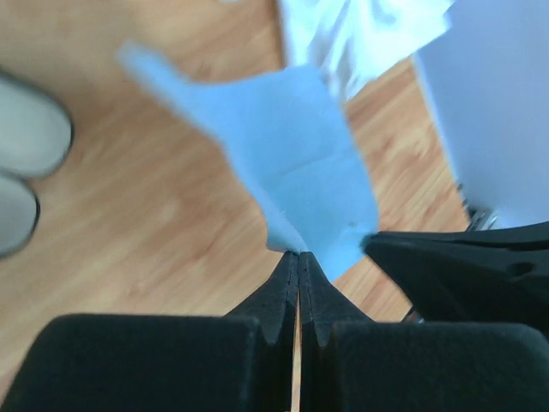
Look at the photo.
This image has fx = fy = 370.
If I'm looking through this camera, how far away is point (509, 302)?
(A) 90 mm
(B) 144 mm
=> B
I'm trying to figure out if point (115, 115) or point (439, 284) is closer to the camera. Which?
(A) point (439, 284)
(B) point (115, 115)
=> A
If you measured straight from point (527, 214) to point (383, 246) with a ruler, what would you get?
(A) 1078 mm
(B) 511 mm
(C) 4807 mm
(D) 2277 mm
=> B
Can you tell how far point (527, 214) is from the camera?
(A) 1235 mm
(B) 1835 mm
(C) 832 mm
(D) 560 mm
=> D
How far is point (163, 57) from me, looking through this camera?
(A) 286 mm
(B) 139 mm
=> A
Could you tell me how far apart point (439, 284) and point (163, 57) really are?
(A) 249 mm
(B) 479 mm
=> A
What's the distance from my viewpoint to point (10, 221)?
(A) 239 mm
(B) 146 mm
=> A
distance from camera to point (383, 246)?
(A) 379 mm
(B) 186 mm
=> B
